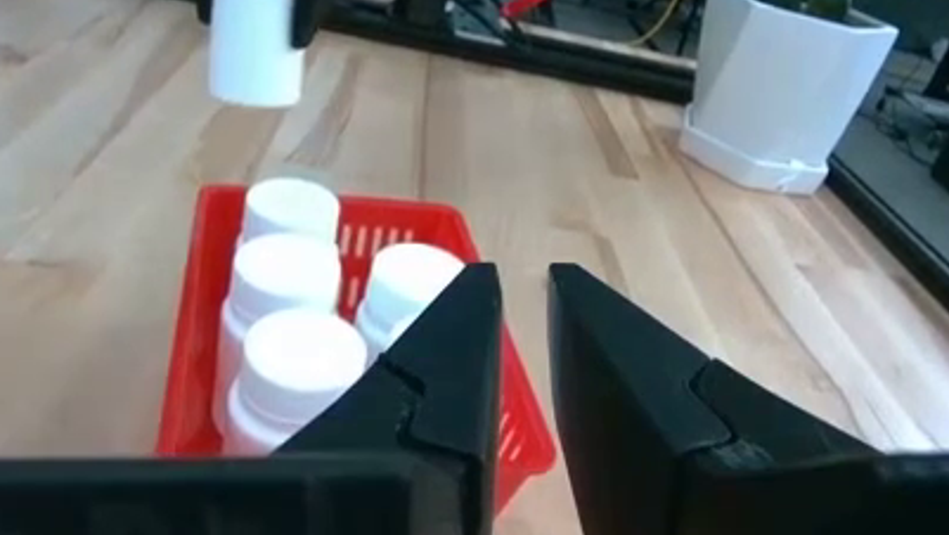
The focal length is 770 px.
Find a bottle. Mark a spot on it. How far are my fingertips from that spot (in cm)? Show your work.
Where the fingertips would meet: at (539, 307), depth ~ 10.9 cm
Bottle: at (306, 346), depth ~ 22.8 cm
Ahead = object depth - fingertip depth = 22.8 - 10.9 = 11.9 cm
Right of the fingertips ~ -5.8 cm
Down from the fingertips ~ 3.2 cm
Distance = sqrt(ahead**2 + right**2 + down**2) = sqrt(11.9**2 + (-5.8)**2 + 3.2**2) = 13.6 cm
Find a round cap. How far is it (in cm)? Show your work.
Position in the image: (285, 280)
Edges: (233, 278), (339, 278)
Apparent size = 339 - 233 = 106 px
True size ~ 3.5 cm
Depth = focal length * true size / apparent size = 770 * 3.5 / 106 = 25.4 cm
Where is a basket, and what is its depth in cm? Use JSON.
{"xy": [379, 221], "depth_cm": 35.0}
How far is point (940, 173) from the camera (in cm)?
325.3
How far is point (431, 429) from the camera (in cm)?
6.2
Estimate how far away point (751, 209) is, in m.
0.584
